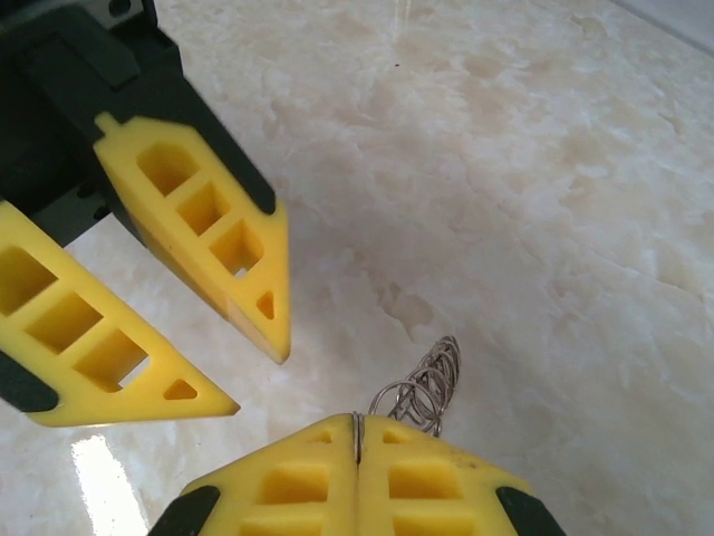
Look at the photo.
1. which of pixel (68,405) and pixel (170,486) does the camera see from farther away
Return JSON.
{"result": "pixel (170,486)"}
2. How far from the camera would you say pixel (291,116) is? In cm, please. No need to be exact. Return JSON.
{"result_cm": 40}
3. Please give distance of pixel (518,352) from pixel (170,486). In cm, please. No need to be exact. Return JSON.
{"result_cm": 22}
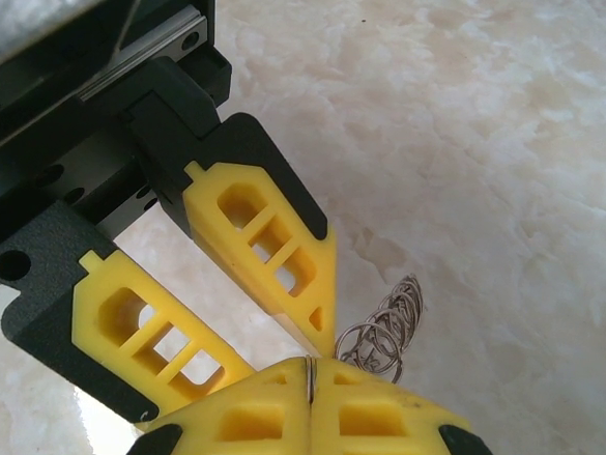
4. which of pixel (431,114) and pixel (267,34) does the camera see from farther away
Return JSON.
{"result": "pixel (267,34)"}
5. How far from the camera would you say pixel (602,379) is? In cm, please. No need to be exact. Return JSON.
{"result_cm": 24}
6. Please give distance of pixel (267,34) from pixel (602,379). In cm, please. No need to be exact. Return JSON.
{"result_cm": 41}
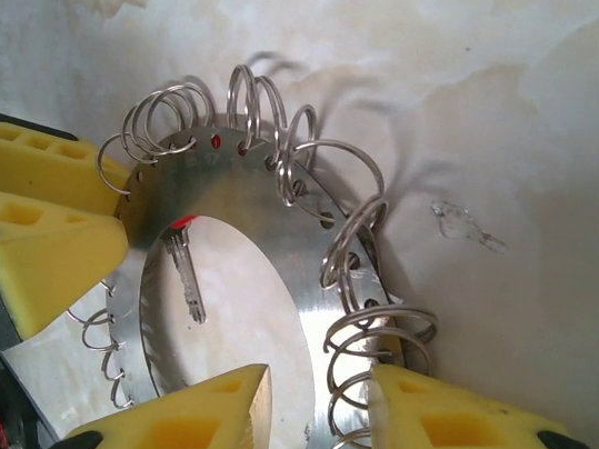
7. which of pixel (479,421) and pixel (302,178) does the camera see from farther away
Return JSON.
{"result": "pixel (302,178)"}
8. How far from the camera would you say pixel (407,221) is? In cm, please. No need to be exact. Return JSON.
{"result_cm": 9}
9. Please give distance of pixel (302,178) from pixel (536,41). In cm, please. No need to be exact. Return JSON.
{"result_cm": 6}
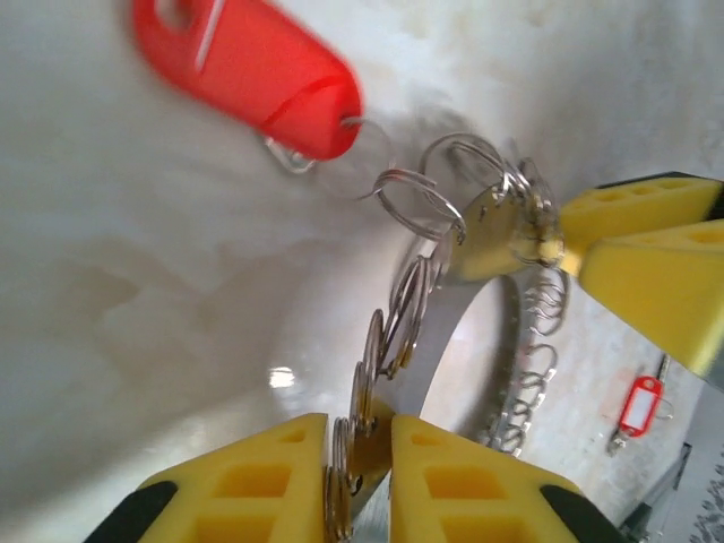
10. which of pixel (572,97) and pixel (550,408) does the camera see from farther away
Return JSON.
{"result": "pixel (550,408)"}
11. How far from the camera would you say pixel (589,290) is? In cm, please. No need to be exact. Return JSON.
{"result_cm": 13}
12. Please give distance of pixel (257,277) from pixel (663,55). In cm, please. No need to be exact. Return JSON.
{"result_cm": 23}
